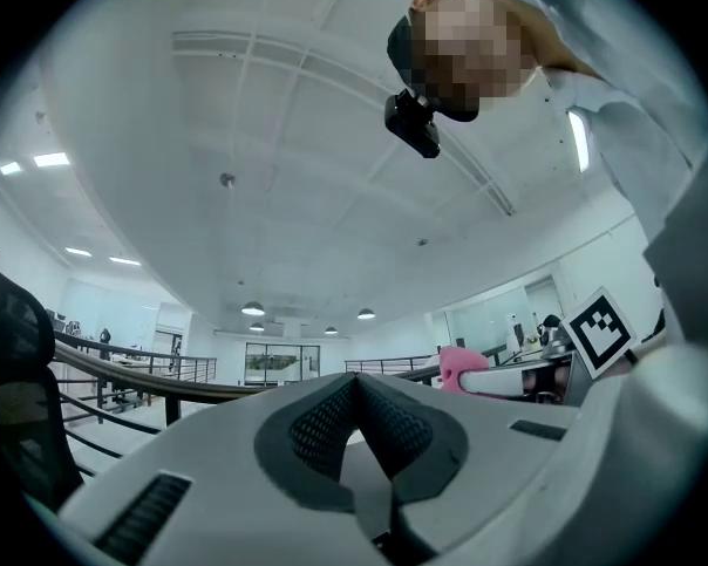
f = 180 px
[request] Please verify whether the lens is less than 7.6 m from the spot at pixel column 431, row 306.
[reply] Yes
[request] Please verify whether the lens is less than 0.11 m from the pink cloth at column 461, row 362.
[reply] No
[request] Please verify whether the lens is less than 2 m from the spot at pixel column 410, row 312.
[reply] No
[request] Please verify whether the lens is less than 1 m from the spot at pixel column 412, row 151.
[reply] No
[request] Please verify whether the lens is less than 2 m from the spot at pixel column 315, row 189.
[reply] No
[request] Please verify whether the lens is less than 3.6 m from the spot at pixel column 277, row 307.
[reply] No
